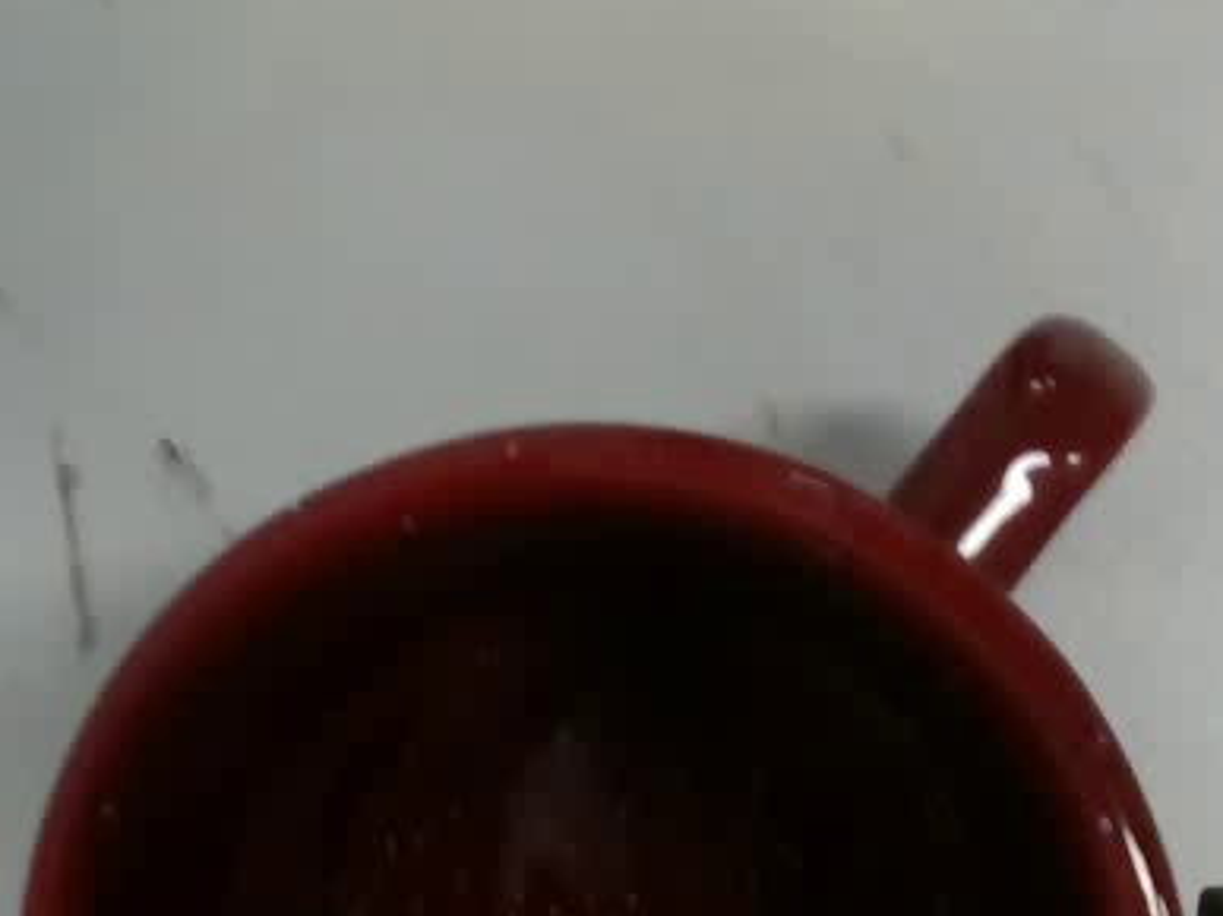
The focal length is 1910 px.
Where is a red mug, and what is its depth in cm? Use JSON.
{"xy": [725, 854], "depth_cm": 22.6}
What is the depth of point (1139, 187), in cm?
23.1
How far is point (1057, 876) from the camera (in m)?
0.17
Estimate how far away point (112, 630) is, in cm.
25.5
